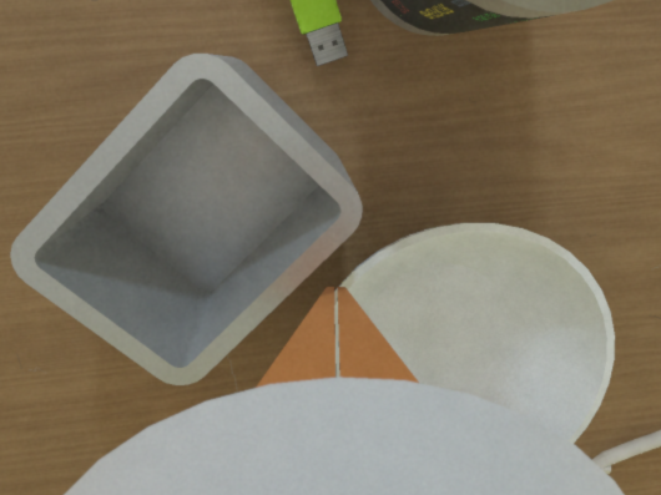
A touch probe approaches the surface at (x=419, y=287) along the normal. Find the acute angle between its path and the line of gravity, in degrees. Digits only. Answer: 1
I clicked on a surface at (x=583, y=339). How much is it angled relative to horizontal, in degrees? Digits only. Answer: 63
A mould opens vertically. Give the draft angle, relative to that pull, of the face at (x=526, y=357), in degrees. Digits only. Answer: 46
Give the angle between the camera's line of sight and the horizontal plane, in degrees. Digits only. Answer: 70
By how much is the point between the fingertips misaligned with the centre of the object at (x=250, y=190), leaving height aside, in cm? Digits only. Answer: 5.0
